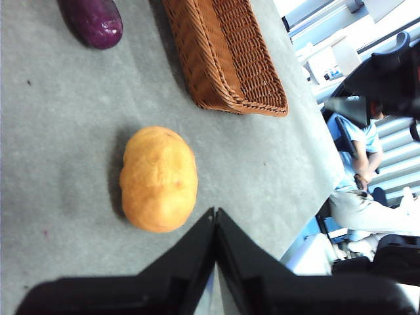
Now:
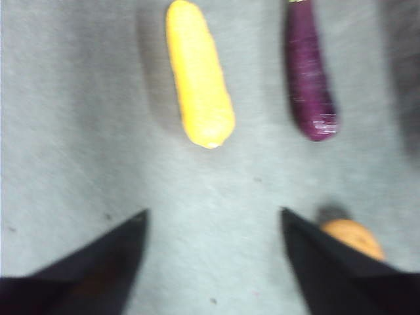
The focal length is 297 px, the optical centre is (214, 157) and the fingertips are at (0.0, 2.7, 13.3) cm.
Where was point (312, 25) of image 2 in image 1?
out of view
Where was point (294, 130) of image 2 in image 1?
[73, 39]
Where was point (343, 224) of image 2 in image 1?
[154, 129]
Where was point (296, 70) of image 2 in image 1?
out of view
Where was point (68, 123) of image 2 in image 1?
out of view
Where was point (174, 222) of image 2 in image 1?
out of view
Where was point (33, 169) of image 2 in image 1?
out of view
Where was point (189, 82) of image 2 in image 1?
out of view
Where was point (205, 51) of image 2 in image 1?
out of view
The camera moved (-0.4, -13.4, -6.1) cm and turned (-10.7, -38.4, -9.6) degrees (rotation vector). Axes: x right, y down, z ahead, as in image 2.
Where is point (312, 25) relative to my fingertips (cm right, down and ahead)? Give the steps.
Same point in image 1: out of view, so can't triangulate
Estimated depth: about 30.7 cm
Right of the camera: about 9.9 cm
Down from the camera: about -13.5 cm
From the fingertips = (right, down, depth) - fingertips = (9.9, -13.5, 30.7) - (0.0, 2.7, 13.3) = (9.9, -16.2, 17.4) cm
Would the fingertips close on that exact spot? no
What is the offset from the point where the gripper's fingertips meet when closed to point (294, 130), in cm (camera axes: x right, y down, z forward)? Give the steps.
Same point in image 1: (73, 39)
Lens distortion: small
Without the rotation = (73, 39) rotated by (10.7, 38.4, 9.6) degrees = (307, -29)
Parallax in y = -29 - 130 = -159 px
Pixels from centre = -29 - 157 = -186 px
Depth = (focal length * move down - pixels from centre * move ahead) / parallax = (297 * (-13.4) - (-186) * (-6.1)) / (-159) = (-3979.8 - 1134.6) / (-159) = -5114.4 / (-159) = 32.2 cm
Right of the camera = (x - centre x) * depth / focal length = (294 - 214) * 32.2 / 297 = 8.7 cm
Down from the camera = (y - centre y) * depth / focal length = (130 - 157) * 32.2 / 297 = -2.9 cm
From the fingertips = (right, down, depth) - fingertips = (8.7, -2.9, 32.2) - (0.0, 2.7, 13.3) = (8.7, -5.6, 18.9) cm
Would the fingertips close on that exact spot? no
